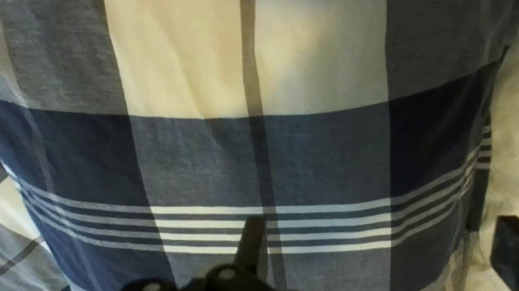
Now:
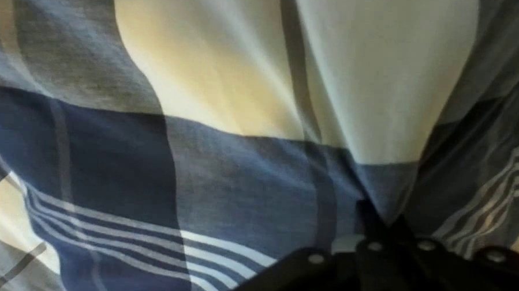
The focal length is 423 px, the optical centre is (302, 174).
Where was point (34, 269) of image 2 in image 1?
[38, 254]
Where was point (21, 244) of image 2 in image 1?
[26, 232]
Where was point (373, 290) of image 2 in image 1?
on the gripper
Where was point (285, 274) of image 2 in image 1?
on the gripper
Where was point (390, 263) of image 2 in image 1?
on the gripper
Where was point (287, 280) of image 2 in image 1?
on the gripper
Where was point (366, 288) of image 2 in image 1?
on the gripper
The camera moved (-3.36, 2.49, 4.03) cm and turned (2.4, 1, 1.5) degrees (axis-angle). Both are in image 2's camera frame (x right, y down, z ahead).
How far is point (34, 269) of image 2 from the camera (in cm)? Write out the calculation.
Match in image 1: (38, 254)
Lens distortion: small
Corrected for the turn = (38, 254) rotated by (-2.4, -1, -1.5) degrees = (28, 281)
Disparity in y = 281 - 269 = 12 px
Pixels from centre = 281 - 174 = 107 px
Depth = (focal length * move down - pixels from centre * move ahead) / disparity = (423 * 2.49 - 107 * 4.03) / 12 = (1053.27 - 431.21) / 12 = 622.06 / 12 = 51.8 cm
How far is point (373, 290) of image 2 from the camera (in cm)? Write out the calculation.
Match in image 1: it moves with the camera, so can't triangulate
Depth by eye ~ 9.9 cm
